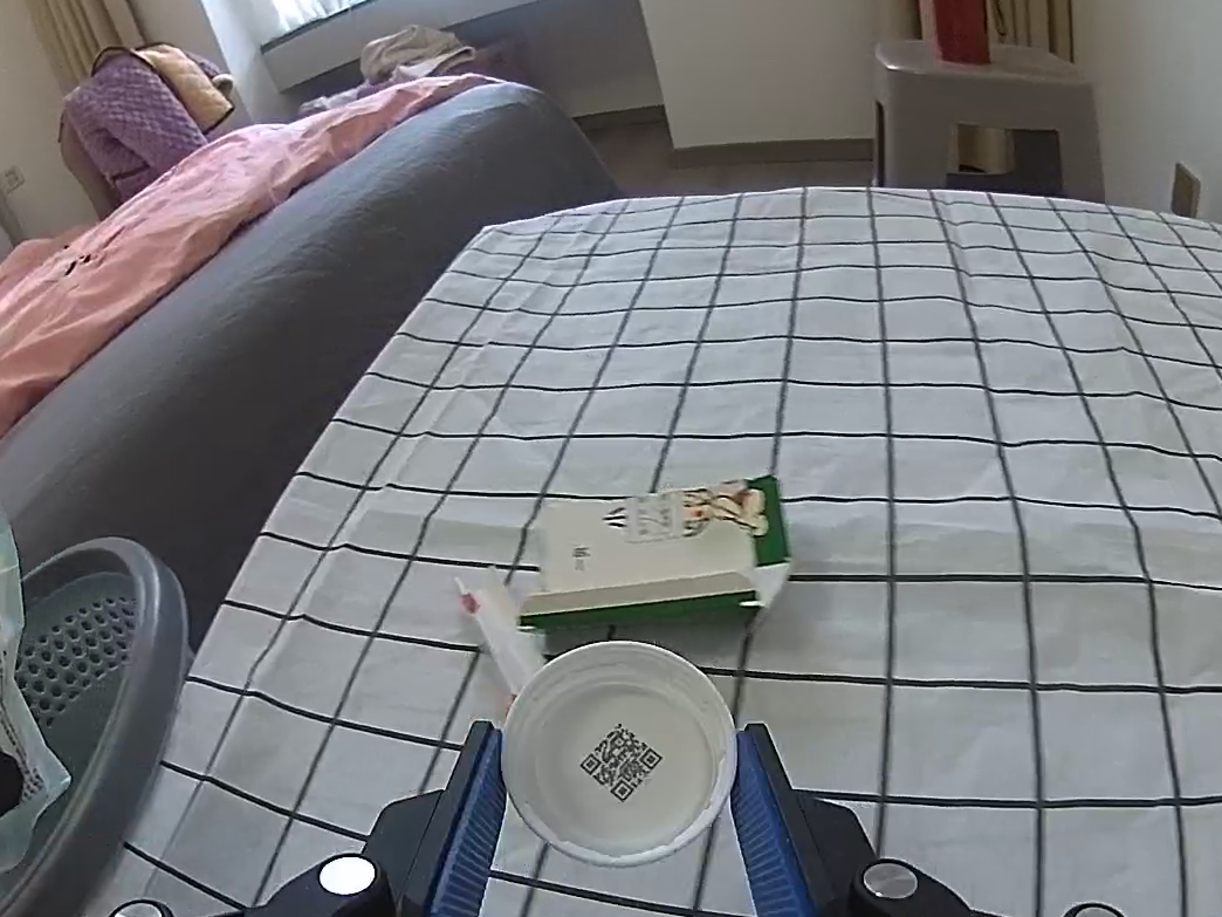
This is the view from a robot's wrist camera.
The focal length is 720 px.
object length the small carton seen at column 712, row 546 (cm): 8
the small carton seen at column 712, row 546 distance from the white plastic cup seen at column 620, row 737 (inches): 4
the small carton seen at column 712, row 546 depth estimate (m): 0.23
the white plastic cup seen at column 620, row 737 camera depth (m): 0.13
